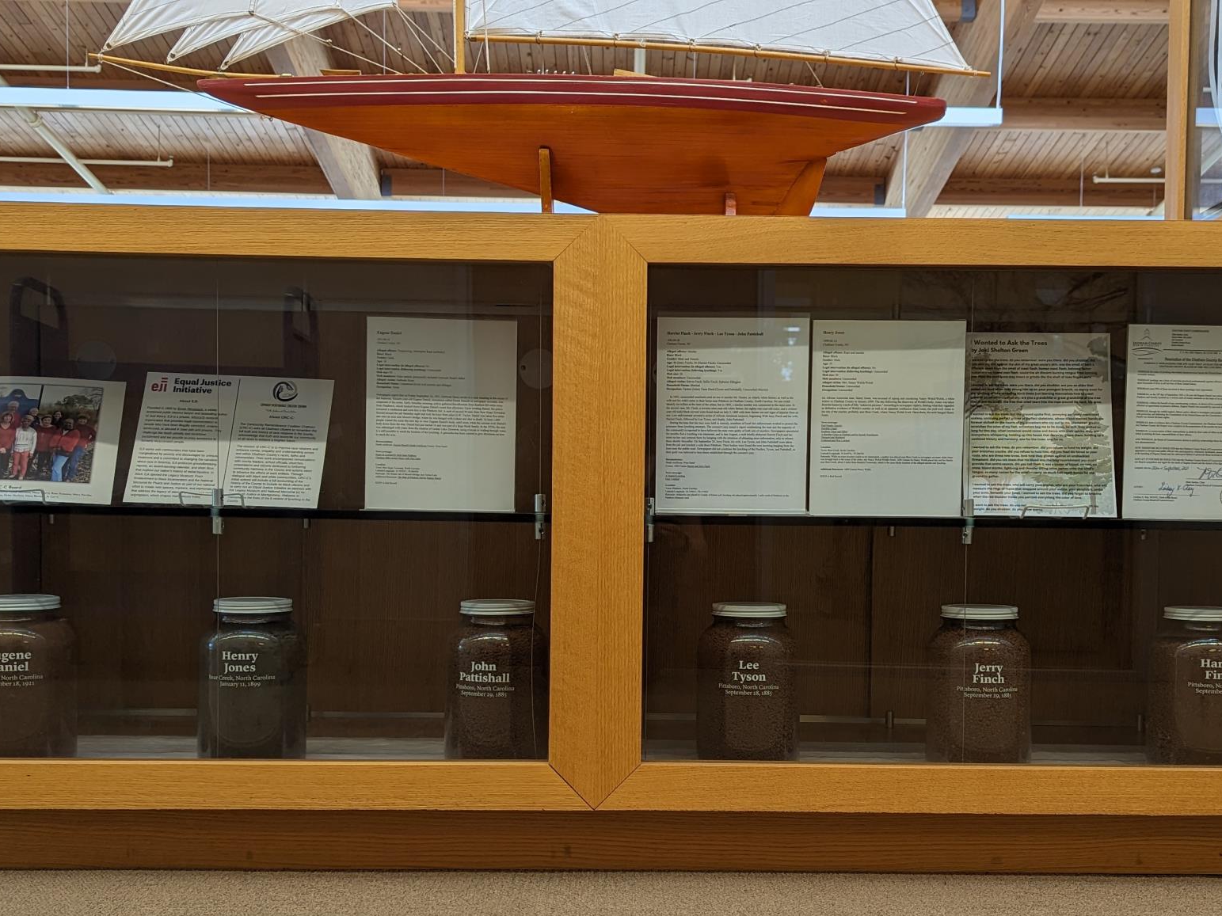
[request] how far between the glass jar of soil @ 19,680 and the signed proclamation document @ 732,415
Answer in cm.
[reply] ~104.0 centimeters
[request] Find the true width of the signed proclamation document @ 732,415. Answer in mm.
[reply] 210 millimeters wide.
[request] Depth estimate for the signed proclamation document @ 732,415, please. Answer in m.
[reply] The depth is 2.005 meters.
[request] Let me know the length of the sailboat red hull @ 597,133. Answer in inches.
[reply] Around 42.6 inches long.
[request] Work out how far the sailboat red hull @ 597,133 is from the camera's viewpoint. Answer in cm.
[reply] About 208.1 centimeters from the camera.
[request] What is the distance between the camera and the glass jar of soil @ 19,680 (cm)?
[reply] It's about 194.1 centimeters away.
